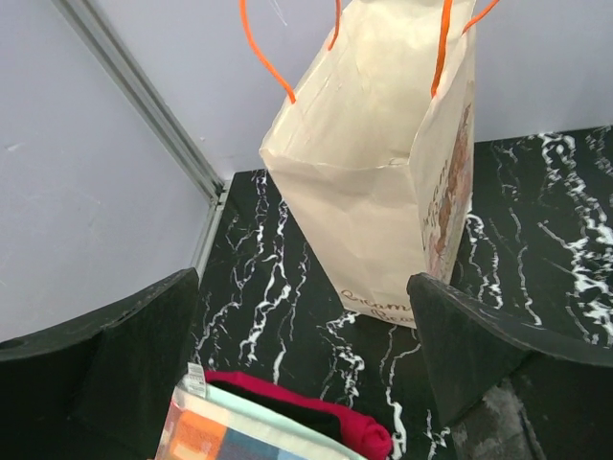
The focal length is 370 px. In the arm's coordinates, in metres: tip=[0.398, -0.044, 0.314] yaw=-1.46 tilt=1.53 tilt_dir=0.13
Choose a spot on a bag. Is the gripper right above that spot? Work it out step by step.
Bag: at (367, 149)
Where the gripper would land: (390, 429)
Gap right in the picture ≈ 0.021 m, after correcting for the viewing angle (in raw pixels, the point is left of the landing spot)
Gap up in the picture ≈ 0.289 m
Picture right, in the arm's axes = (cos(yaw), sin(yaw)) = (cos(-1.46), sin(-1.46)) = (0.111, -0.994)
Picture up, in the arm's axes = (-sin(yaw), cos(yaw)) = (0.994, 0.111)
Move = gap right × picture right + gap up × picture up = 0.021 × (0.111, -0.994) + 0.289 × (0.994, 0.111) = (0.290, 0.011) m
New position = tip + move = (0.398, -0.044) + (0.290, 0.011) = (0.688, -0.033) m
Distance to move = √(0.290² + 0.011²) = 0.290 m
Lined up (within 0.02 m)? 0.290 ≥ 0.02, so no
